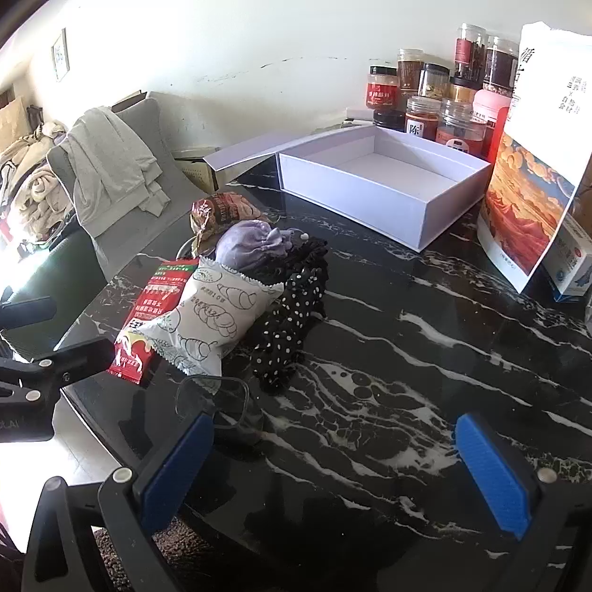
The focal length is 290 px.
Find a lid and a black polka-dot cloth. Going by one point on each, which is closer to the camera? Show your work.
Lid: pixel (419, 103), depth ≈ 37.4 cm
Black polka-dot cloth: pixel (285, 329), depth ≈ 20.6 cm
Compare the depths: 20.6 < 37.4
Closer: black polka-dot cloth
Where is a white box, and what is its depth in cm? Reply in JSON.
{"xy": [573, 261], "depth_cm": 21.7}
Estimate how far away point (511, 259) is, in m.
0.26
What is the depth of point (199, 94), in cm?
66.9
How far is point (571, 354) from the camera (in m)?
0.21
